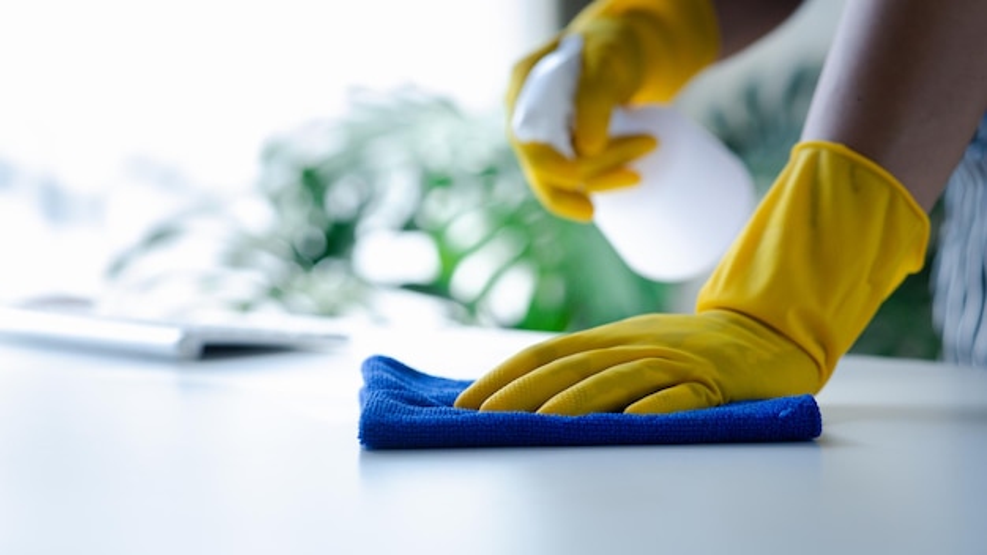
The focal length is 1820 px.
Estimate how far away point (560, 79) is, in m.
1.149
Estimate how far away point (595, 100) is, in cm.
115.3
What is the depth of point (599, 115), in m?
1.158
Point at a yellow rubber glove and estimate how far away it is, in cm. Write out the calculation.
Position in the image: (740, 303)
Edge pixels: (465, 407), (919, 208)
Apparent size = sqrt((919 - 465)^2 + (407 - 208)^2) = 496 px
Actual size: about 24.6 cm
Depth = focal length * actual size / apparent size = 1820 * 24.6 / 496 = 90.3 cm
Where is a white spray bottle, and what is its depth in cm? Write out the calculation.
Position in the image: (669, 174)
Edge pixels: (533, 70), (726, 249)
Apparent size = sqrt((726 - 533)^2 + (249 - 70)^2) = 263 px
Actual size: about 16.6 cm
Depth = focal length * actual size / apparent size = 1820 * 16.6 / 263 = 114.9 cm
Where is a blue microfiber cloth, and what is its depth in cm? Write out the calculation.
Position in the image: (461, 428)
Edge pixels: (363, 412), (820, 431)
Apparent size = sqrt((820 - 363)^2 + (431 - 412)^2) = 457 px
Actual size: about 19.5 cm
Depth = focal length * actual size / apparent size = 1820 * 19.5 / 457 = 77.7 cm
